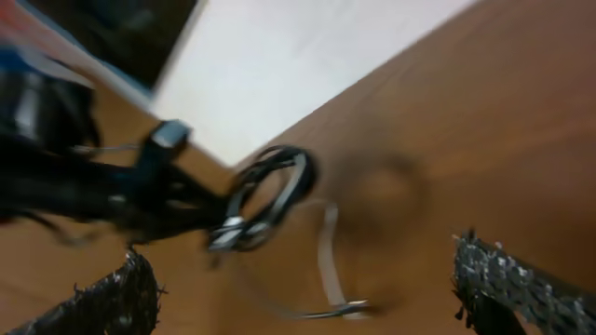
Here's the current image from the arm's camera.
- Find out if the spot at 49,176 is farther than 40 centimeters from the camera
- nope
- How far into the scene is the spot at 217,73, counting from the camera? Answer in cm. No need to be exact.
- 80 centimeters
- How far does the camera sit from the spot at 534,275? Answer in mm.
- 63 millimeters
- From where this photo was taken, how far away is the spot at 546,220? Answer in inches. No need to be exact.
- 8 inches
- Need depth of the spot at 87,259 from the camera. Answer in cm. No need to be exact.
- 82 centimeters
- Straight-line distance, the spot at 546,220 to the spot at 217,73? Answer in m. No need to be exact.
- 0.76 meters
